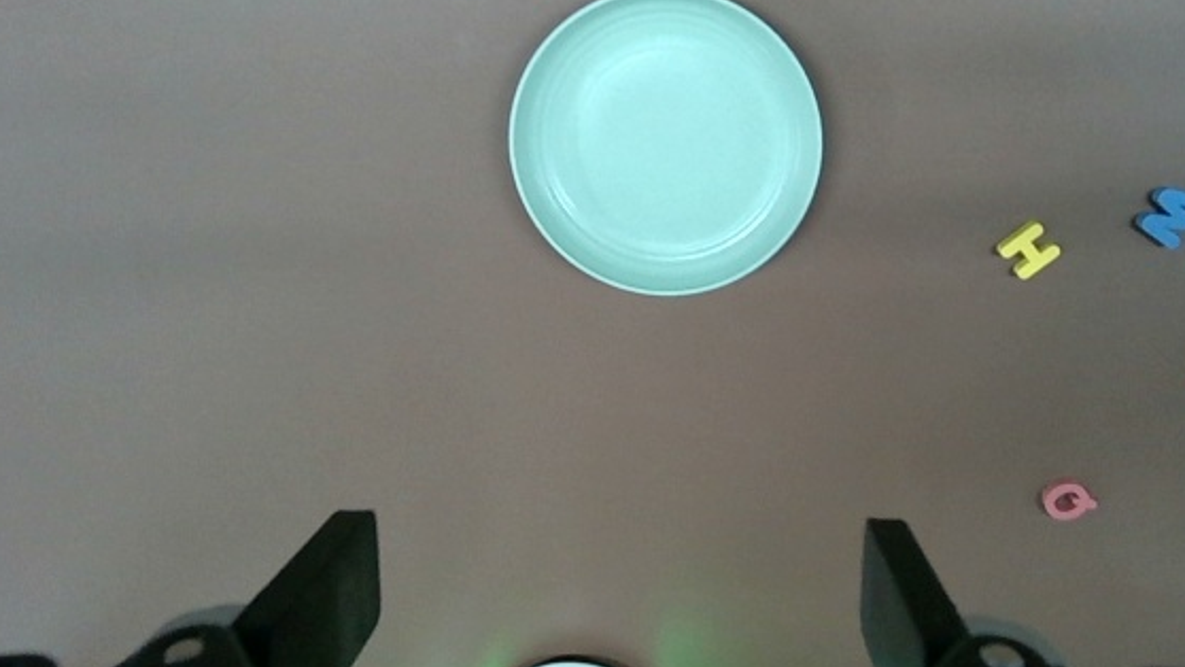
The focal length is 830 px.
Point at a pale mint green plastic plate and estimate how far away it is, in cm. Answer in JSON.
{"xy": [665, 115], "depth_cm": 53.7}
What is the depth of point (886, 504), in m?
0.633
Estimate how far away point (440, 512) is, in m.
0.655
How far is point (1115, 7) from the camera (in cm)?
50.8
